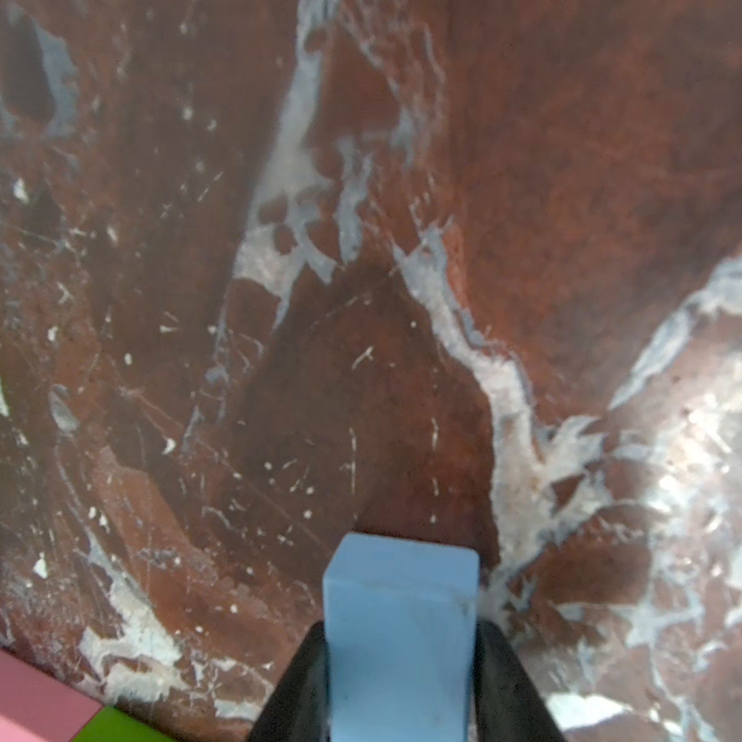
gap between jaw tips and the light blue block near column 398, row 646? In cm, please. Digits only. 1.4
